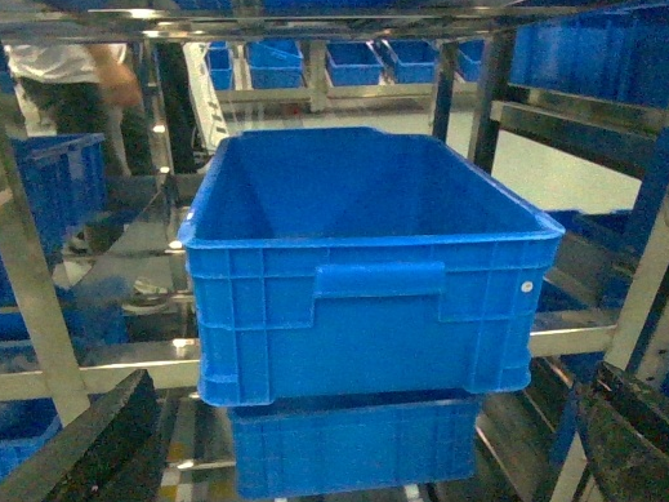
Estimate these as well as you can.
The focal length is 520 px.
How far is the spot at pixel (313, 416) to the spot at pixel (268, 337)? Give it in centimeters. A rough figure will do. Spell it out.
Answer: forty centimetres
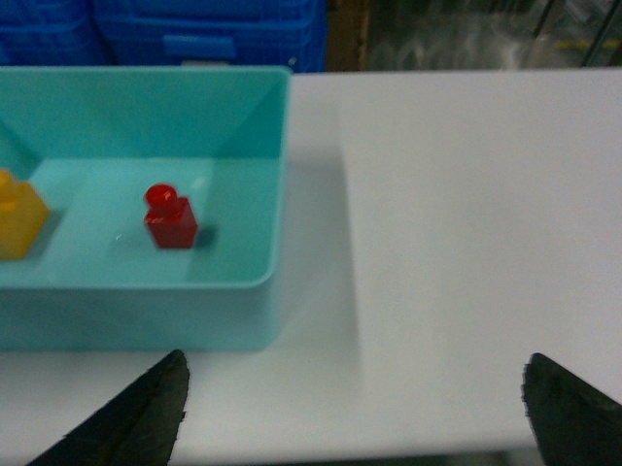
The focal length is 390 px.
How far is the spot at pixel (439, 224) to the spot at pixel (131, 250)? Give it in centimeters. A rough figure will do. Spell it out.
Answer: twenty-seven centimetres
